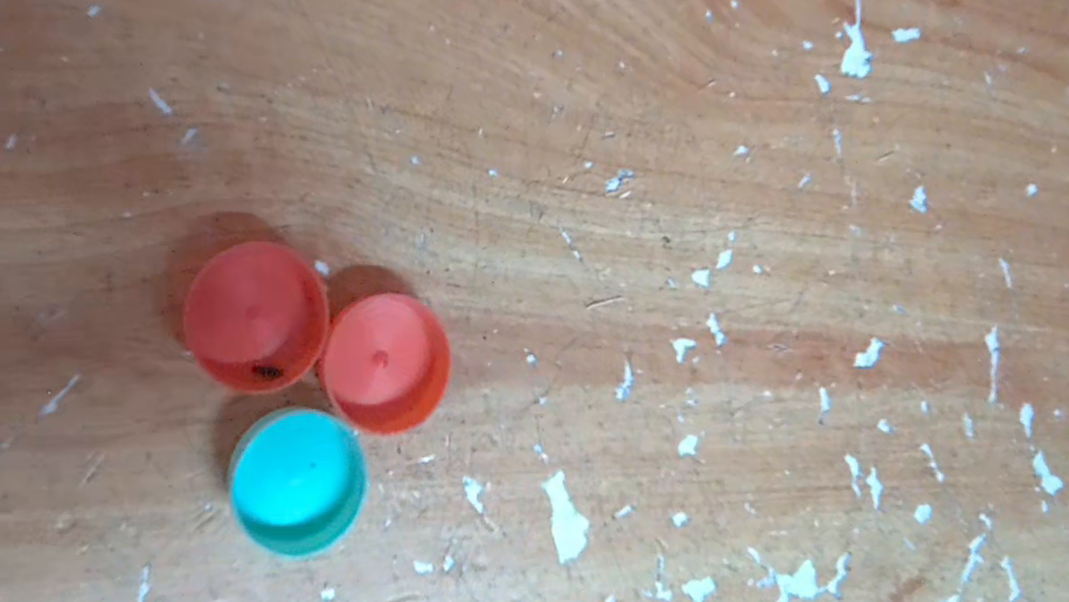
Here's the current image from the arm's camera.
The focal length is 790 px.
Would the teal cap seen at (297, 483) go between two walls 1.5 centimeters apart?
nope

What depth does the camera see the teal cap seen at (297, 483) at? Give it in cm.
About 15.3 centimeters from the camera.

